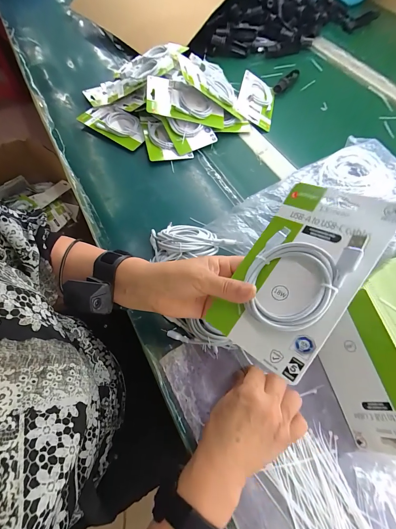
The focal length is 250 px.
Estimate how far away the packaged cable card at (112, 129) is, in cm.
60.0
